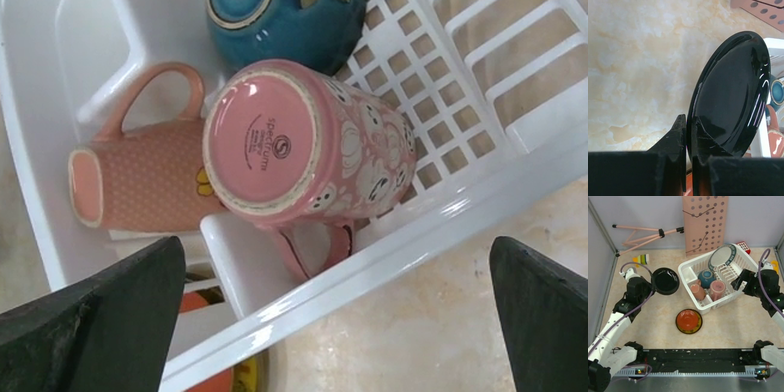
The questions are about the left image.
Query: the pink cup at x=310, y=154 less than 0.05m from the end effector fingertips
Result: No
